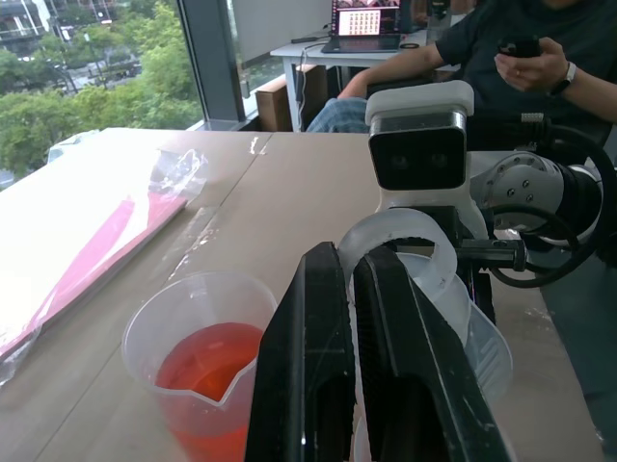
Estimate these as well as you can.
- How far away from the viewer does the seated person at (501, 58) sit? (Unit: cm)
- 81.3 centimetres.
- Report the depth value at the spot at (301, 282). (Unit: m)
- About 0.075 metres.
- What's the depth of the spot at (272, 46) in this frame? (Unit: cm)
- Maybe 117.6 centimetres.
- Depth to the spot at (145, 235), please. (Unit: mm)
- 437 millimetres or so.
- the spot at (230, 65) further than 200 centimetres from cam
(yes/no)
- no
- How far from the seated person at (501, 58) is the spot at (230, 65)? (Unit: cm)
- Roughly 68.0 centimetres in a straight line.
